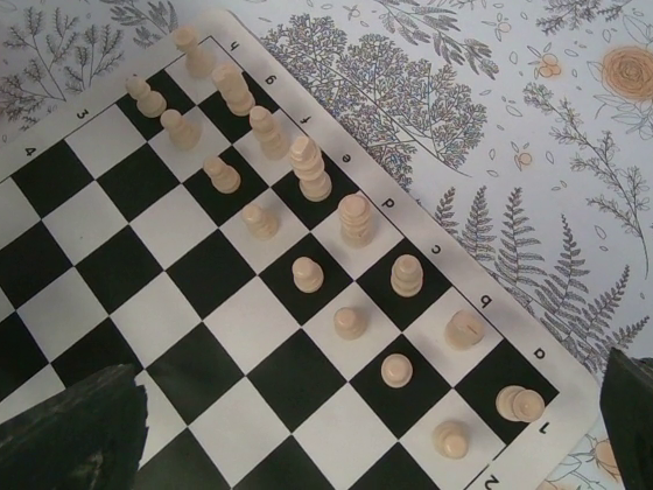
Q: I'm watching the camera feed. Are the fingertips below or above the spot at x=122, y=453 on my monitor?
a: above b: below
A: a
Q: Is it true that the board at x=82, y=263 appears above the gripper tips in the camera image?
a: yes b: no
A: a
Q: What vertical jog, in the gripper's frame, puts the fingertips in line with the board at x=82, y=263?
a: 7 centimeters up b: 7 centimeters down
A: b
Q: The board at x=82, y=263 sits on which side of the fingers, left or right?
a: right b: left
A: b
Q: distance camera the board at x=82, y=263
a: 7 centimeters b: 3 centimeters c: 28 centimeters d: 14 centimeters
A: c
